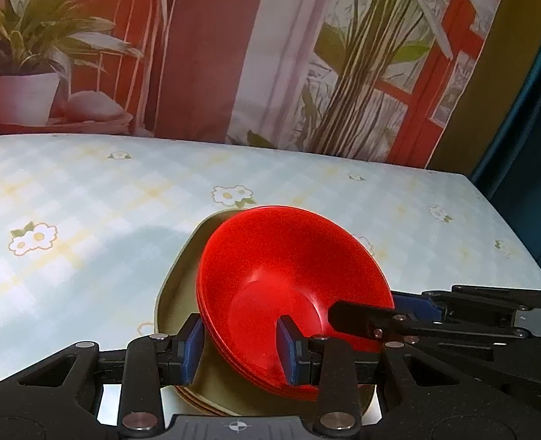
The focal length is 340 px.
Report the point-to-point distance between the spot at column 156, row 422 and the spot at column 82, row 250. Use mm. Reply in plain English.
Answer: Measured point to point, the spot at column 156, row 422 and the spot at column 82, row 250 are 227 mm apart.
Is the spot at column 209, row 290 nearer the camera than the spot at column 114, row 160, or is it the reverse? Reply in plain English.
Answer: In the comparison between the spot at column 209, row 290 and the spot at column 114, row 160, the closer to the camera is the spot at column 209, row 290.
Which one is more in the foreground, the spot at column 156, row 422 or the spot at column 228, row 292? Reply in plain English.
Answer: For the spot at column 156, row 422 versus the spot at column 228, row 292, closer to the camera is the spot at column 156, row 422.
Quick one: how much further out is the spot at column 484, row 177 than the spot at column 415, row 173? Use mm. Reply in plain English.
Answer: The front-to-back separation from the spot at column 415, row 173 back to the spot at column 484, row 177 is 162 mm.
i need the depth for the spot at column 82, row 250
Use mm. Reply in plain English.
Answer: The camera's distance to the spot at column 82, row 250 comes out to 241 mm.
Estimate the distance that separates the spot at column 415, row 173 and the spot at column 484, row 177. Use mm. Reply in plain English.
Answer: A string stretched from the spot at column 415, row 173 to the spot at column 484, row 177 would measure 323 mm.
